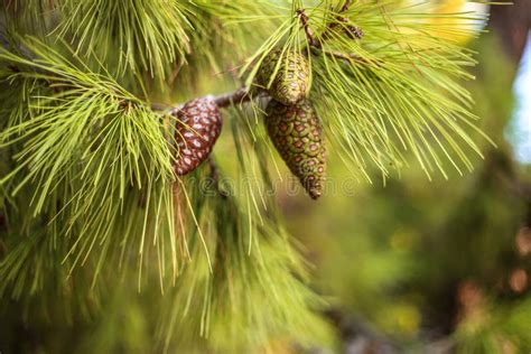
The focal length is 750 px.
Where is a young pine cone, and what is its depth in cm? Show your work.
Pixel: (299, 141)
Edges: (279, 102), (320, 194)
Span in pixels = sqrt((320 - 279)**2 + (194 - 102)**2) = 101 px
Physical span ~ 7.2 cm
Depth = focal length * physical span / span in pixels = 750 * 7.2 / 101 = 53.5 cm
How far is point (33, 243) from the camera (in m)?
0.584
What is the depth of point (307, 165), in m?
0.540
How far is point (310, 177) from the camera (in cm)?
54.3
